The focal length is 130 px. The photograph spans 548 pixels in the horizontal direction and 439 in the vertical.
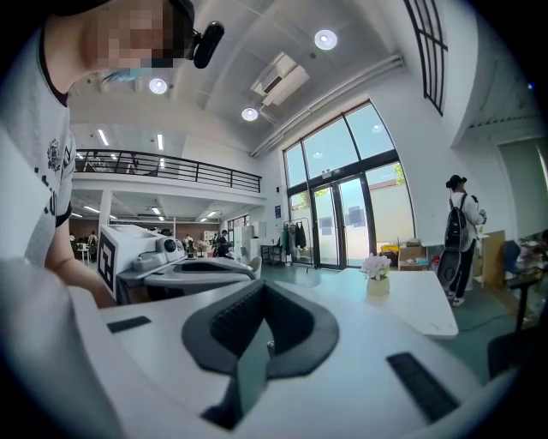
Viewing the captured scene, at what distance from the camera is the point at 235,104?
11.506 feet

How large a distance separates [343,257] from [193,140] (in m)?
6.371

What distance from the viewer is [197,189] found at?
378.8cm

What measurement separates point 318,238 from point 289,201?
5.551 feet

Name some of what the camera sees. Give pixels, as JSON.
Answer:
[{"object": "backpack", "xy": [458, 226]}, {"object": "table", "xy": [415, 307]}]

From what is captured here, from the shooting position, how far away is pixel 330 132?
3.313 metres

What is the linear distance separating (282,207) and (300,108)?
332.9cm

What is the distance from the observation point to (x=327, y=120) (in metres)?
3.207

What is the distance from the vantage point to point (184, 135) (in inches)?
157.05

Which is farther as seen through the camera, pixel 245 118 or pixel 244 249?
pixel 244 249

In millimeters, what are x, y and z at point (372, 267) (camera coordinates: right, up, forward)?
(505, -237, 495)

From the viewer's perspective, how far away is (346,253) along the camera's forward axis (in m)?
3.004

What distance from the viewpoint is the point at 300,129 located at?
368.6cm

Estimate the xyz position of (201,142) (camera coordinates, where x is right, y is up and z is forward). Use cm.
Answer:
(-253.5, 292.7, 427.6)

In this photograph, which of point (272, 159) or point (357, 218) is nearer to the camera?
point (357, 218)

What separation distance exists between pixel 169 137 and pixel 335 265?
7313 mm

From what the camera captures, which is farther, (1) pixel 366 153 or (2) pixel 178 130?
(2) pixel 178 130

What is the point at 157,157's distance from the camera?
10.690 ft
